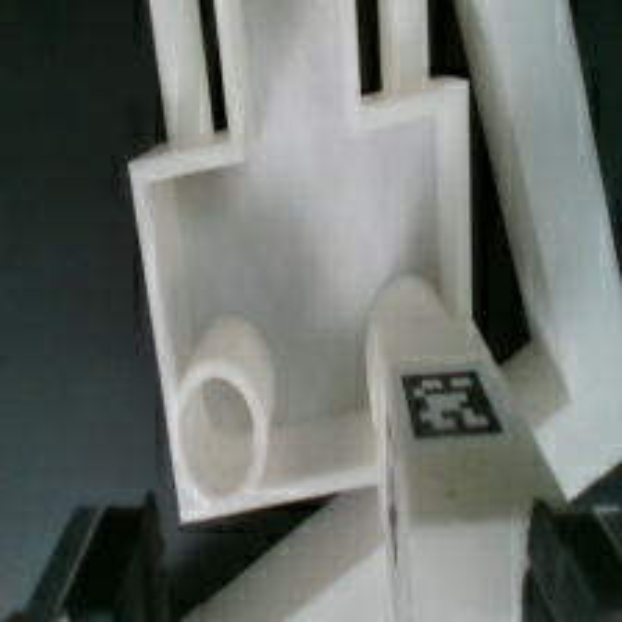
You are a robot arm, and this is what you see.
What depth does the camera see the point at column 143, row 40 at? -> approx. 15 centimeters
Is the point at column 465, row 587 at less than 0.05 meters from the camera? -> no
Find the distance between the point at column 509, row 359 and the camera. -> approx. 17 centimeters
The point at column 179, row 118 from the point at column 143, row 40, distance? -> approx. 3 centimeters
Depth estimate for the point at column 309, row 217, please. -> approx. 16 centimeters
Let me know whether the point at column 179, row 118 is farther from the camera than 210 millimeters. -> no
